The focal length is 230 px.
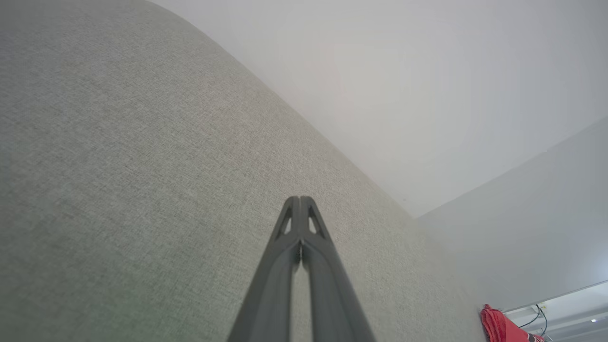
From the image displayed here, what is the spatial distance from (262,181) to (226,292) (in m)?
0.113

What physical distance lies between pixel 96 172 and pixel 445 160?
0.766 meters

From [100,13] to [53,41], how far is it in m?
0.092

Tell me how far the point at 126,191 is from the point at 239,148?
4.55 inches

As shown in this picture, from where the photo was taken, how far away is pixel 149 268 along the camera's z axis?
14.3 centimetres

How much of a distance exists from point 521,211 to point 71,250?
0.988 meters

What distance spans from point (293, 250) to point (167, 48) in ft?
1.050

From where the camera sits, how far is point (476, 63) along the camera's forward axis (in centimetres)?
51.9

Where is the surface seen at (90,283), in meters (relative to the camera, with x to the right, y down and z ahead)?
(-0.117, 0.055, 0.122)

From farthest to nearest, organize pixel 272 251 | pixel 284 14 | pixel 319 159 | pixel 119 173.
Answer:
pixel 284 14
pixel 319 159
pixel 119 173
pixel 272 251

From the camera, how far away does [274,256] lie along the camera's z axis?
0.245 feet

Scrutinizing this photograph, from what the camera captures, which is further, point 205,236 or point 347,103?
point 347,103

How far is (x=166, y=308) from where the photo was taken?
5.46 inches

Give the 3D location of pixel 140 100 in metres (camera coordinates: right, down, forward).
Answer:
(-0.147, -0.073, 0.204)

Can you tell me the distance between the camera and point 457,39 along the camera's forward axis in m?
0.495

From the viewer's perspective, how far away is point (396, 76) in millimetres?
558

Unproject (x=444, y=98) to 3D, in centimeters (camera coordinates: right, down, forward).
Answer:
(35.2, -21.1, 57.6)

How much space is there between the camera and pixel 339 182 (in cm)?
35.6

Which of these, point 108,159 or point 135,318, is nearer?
point 135,318

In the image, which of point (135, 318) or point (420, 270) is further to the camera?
point (420, 270)

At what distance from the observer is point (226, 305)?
0.161 meters

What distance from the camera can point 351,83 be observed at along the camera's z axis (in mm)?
576

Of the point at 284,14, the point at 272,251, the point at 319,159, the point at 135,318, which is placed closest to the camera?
the point at 272,251
